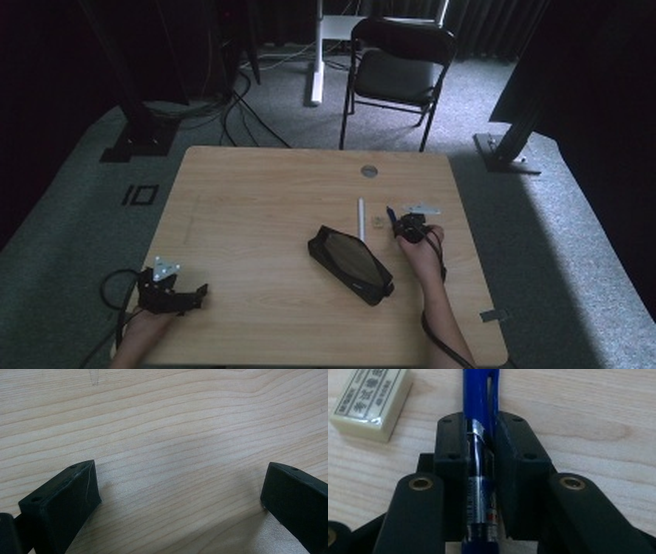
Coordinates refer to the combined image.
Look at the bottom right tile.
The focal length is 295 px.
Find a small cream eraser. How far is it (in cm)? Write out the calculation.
Position in the image: (371, 398)
Endpoints: (345, 386), (401, 409)
Span in the image = √((401 - 345)² + (409 - 386)²) = 61 px
Physical span ≈ 2.4 cm
Distance = focal length × physical span / span in the image = 295 × 2.4 / 61 = 11.6 cm
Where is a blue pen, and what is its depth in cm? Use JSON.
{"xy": [479, 379], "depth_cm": 10.5}
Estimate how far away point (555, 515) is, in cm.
6.4
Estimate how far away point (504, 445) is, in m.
0.084
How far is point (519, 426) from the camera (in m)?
0.088
